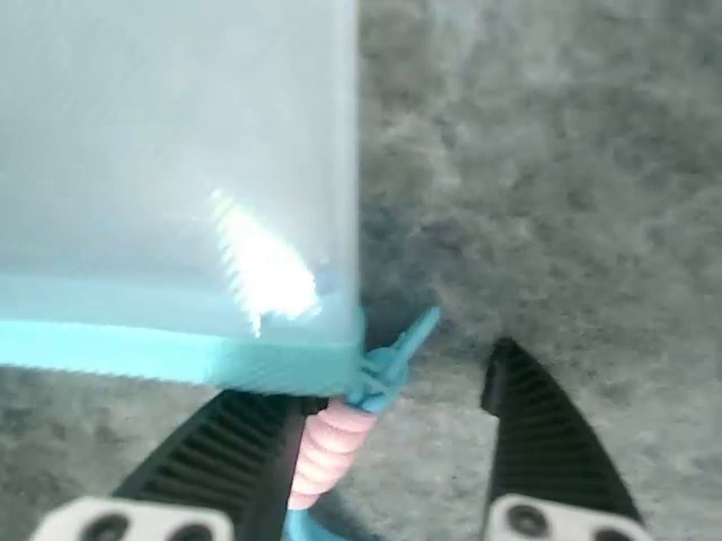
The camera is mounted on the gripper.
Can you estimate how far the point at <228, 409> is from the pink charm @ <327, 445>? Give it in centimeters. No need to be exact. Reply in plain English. Straight-line distance, the pink charm @ <327, 445> to the point at <228, 409>: 3 centimeters.
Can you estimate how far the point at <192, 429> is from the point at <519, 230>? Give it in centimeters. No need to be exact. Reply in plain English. Straight-line distance, the point at <519, 230> to the point at <192, 429>: 8 centimeters.
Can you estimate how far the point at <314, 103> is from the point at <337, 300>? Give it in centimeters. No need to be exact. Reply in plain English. Straight-line distance, the point at <337, 300> to the point at <314, 103>: 4 centimeters.
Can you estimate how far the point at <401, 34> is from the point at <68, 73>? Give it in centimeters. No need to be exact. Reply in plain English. Straight-line distance, the point at <68, 73> to the point at <401, 34>: 7 centimeters.
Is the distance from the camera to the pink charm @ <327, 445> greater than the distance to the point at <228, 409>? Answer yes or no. yes
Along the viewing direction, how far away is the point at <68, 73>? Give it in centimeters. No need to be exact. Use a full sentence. The camera sees the point at <68, 73> at a depth of 10 centimeters.
